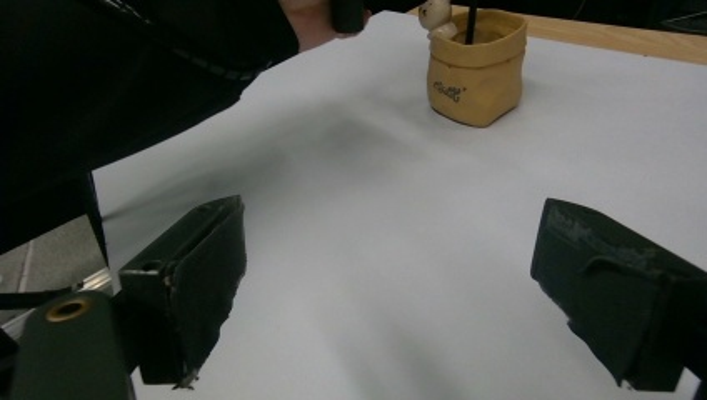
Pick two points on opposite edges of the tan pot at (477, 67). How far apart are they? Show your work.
Physical size ≈ 7.6 cm
Edges: (430, 64), (521, 71)
Size in pixels = √((521 - 430)² + (71 - 64)²) = 91 px
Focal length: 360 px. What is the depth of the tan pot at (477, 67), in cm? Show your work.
Distance from the camera = focal length · physical size / size in pixels = 360 · 7.6 / 91 = 30.1 cm
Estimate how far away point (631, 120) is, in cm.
28.5
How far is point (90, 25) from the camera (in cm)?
20.9
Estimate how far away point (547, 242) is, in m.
0.09
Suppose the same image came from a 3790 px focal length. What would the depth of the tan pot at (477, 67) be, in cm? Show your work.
Distance from the camera = focal length · physical size / size in pixels = 3790 · 7.6 / 91 = 316.5 cm
